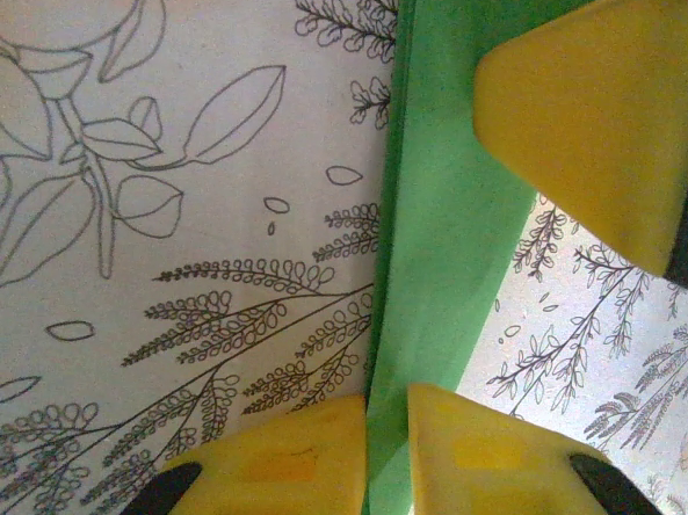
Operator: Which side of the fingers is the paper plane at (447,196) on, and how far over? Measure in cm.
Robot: 1.2 centimetres right
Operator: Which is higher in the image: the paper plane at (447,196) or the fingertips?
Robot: the paper plane at (447,196)
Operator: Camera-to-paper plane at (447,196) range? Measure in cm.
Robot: approximately 9.0 centimetres
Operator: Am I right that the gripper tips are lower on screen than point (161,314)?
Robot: yes
